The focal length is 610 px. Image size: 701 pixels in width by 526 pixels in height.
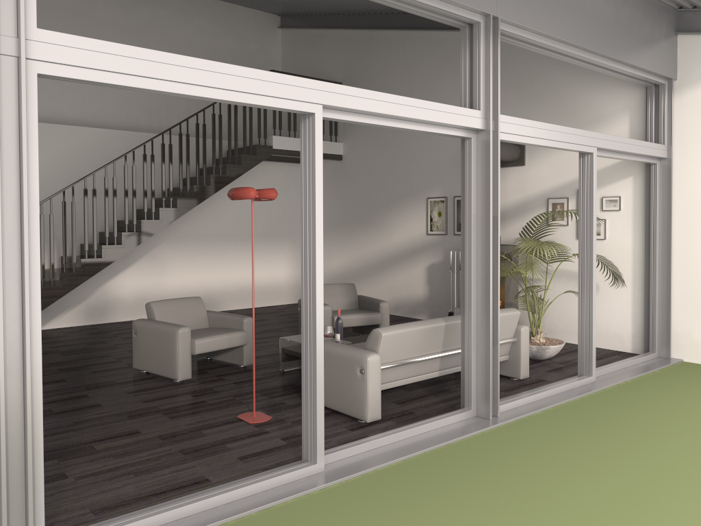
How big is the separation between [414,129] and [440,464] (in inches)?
87.2

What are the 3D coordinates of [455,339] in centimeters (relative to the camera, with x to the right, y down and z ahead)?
(90, 86, 522)

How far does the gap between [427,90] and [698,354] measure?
5271 mm

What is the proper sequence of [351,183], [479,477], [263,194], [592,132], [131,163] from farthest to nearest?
[351,183]
[131,163]
[592,132]
[263,194]
[479,477]

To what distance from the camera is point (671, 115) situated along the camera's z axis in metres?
6.59

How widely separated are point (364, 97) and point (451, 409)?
8.66 feet

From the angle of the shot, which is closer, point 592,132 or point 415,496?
point 415,496

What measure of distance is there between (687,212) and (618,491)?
165 inches

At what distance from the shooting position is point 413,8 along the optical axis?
4.26m

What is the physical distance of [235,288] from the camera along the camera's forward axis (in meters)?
10.9

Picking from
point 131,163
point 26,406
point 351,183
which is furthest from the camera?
point 351,183

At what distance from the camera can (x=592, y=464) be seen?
3794 mm

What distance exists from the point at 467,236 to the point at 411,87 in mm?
5590

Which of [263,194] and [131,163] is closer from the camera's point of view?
[263,194]

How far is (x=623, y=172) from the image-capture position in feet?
23.3

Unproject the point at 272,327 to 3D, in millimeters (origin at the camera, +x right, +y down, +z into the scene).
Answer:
(-1142, 1295, 8912)

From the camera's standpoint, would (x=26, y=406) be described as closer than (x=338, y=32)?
Yes

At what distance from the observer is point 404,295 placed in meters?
9.92

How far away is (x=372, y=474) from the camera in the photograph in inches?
144

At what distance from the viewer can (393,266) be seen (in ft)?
33.2

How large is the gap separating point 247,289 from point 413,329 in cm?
663

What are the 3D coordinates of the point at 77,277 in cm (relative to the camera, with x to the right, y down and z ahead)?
(-368, 52, 819)

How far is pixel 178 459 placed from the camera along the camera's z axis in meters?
3.91
